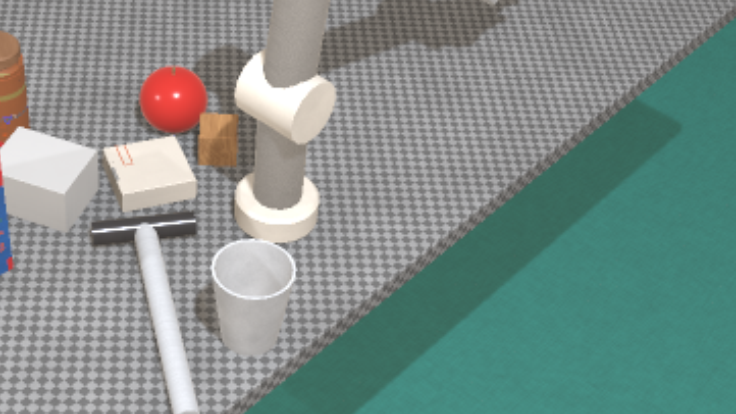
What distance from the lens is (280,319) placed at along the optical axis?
1293 mm

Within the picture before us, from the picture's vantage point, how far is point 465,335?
2.425 metres

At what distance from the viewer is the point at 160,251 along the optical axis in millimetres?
1380

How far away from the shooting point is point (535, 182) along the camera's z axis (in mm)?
2765

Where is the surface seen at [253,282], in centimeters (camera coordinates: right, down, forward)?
(-11.5, 7.6, 132.8)

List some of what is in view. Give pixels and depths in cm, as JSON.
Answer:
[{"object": "box", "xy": [149, 174], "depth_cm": 145.5}, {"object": "hammer", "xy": [160, 296], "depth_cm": 132.5}]

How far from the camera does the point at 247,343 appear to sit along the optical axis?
129.7 centimetres

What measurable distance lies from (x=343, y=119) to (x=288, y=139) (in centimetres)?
25.5

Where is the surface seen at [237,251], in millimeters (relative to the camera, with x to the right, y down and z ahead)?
(-129, 44, 1300)

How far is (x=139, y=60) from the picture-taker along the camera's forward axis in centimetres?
165.0

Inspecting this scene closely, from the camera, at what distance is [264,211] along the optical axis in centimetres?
142.1

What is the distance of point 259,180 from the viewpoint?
4.625 ft
